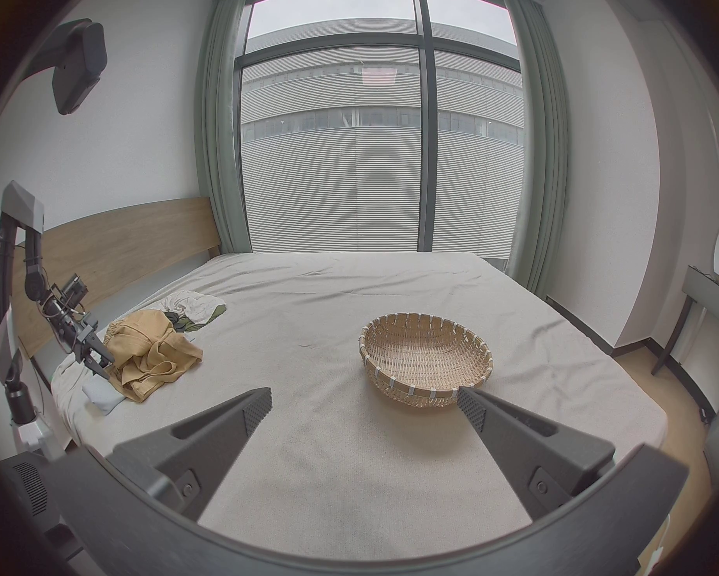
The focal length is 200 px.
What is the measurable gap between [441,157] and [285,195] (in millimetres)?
1140

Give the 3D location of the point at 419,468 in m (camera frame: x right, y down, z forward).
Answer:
(0.087, 0.269, 0.231)

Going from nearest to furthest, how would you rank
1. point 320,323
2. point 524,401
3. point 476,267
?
point 524,401 → point 320,323 → point 476,267

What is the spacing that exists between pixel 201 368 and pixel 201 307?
1.038ft

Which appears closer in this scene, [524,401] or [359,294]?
[524,401]

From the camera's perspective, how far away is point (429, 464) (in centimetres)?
23.5

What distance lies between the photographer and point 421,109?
3.588ft

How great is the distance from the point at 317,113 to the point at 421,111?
0.732 metres

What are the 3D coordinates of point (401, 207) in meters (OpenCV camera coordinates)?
(0.307, -0.585, 1.397)

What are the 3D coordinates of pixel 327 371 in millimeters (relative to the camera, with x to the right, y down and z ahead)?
(-70, 184, 427)

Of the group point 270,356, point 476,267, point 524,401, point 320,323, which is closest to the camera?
point 524,401

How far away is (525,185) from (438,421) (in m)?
1.580

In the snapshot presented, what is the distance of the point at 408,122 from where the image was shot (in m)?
1.156

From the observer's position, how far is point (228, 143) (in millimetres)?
1084

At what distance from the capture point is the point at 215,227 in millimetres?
1368

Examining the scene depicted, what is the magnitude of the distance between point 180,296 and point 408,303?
0.887 m

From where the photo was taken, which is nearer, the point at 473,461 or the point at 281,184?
the point at 473,461

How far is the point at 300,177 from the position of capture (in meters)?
1.337

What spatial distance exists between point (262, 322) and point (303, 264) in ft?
1.942

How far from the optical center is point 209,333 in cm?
54.8

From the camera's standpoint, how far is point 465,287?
0.810 metres

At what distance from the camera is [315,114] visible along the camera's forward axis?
1.157 m

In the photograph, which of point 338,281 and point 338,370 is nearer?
point 338,370
